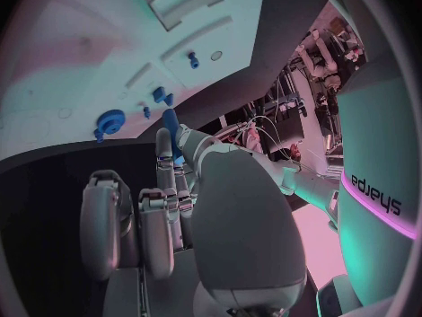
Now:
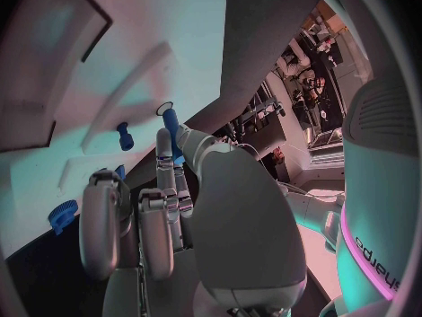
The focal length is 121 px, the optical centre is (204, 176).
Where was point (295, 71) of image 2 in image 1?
[322, 74]
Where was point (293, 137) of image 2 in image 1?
[311, 140]
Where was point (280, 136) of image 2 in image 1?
[299, 133]
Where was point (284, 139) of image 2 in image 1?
[302, 137]
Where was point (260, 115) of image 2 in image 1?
[282, 108]
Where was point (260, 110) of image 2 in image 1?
[282, 103]
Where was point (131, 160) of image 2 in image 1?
[176, 97]
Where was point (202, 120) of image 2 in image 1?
[231, 87]
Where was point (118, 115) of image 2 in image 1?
[192, 48]
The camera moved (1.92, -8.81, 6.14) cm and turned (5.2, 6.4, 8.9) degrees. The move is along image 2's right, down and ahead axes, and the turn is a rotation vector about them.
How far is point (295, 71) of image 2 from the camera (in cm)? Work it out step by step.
In image 1: (322, 74)
Lens distortion: too large to triangulate
Estimated depth ≈ 151.9 cm
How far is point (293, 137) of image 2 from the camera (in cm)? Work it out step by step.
In image 1: (311, 140)
Lens distortion: too large to triangulate
Estimated depth ≈ 261.0 cm
